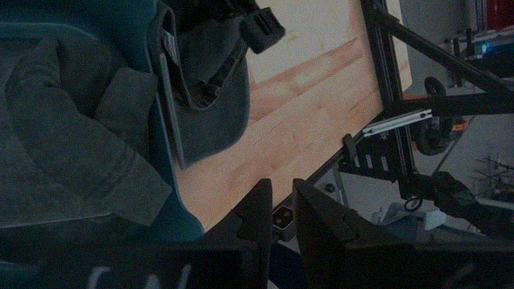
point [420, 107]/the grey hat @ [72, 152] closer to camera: the grey hat @ [72, 152]
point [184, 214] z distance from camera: 25.3cm
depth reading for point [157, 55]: 22.7cm
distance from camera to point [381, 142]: 71.1cm
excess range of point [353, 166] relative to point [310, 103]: 33.0cm
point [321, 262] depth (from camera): 7.0cm
